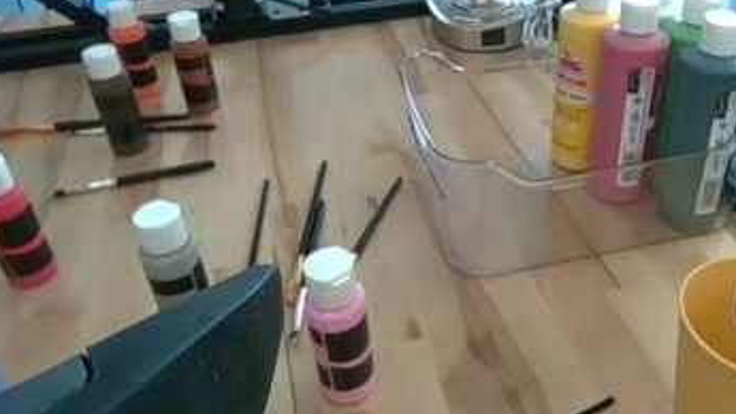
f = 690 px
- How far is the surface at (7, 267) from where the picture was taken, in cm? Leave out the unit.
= 52
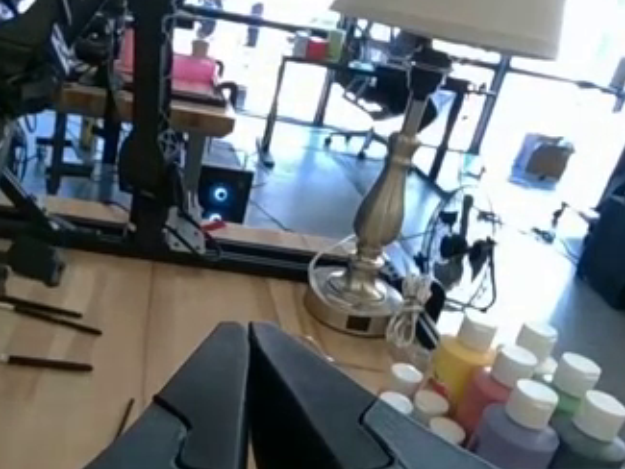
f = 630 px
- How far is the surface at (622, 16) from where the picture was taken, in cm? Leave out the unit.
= 445
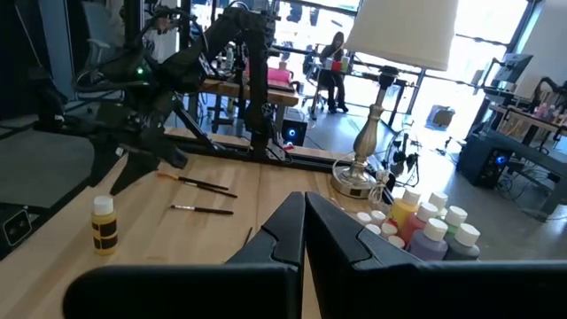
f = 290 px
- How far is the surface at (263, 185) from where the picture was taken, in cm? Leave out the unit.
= 76
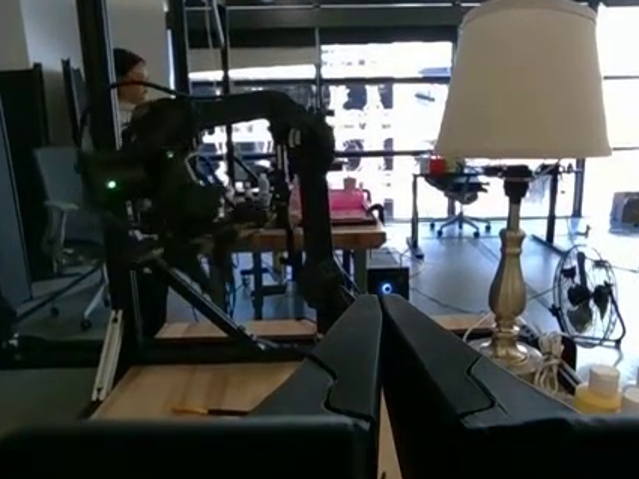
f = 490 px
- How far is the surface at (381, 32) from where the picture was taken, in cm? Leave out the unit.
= 438
